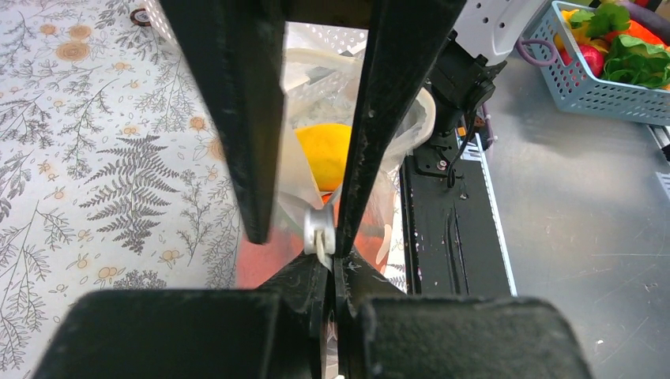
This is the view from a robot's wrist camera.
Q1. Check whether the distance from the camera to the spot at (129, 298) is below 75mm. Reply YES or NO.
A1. YES

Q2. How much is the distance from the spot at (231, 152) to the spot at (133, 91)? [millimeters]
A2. 463

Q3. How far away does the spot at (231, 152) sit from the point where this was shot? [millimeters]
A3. 86

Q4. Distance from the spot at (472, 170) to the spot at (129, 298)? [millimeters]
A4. 520

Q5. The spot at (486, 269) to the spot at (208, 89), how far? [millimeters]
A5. 430

